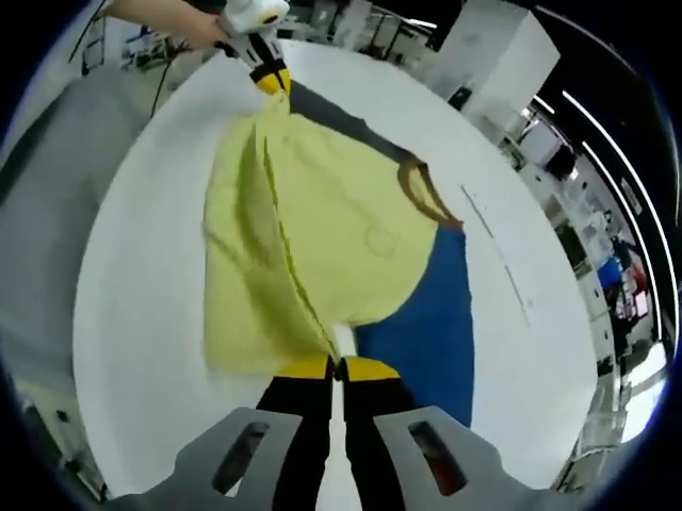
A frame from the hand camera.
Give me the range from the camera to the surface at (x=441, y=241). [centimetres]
26.1 cm
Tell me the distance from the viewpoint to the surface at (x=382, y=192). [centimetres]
27.2 cm
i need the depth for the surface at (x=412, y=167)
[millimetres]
331 mm
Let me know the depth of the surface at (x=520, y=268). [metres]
0.312 m
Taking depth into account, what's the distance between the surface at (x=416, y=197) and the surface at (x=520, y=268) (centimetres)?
24.9 cm
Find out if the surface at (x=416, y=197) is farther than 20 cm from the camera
yes
